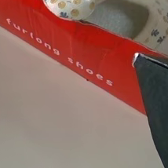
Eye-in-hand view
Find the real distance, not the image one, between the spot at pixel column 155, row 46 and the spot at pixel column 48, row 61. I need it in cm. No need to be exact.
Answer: 9 cm
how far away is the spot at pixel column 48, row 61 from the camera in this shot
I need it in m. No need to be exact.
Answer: 0.26 m
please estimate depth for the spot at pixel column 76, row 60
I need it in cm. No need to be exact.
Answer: 25 cm
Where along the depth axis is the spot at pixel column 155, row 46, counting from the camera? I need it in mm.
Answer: 242 mm
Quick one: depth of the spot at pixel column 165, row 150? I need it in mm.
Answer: 93 mm
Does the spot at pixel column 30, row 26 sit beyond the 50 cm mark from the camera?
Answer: no
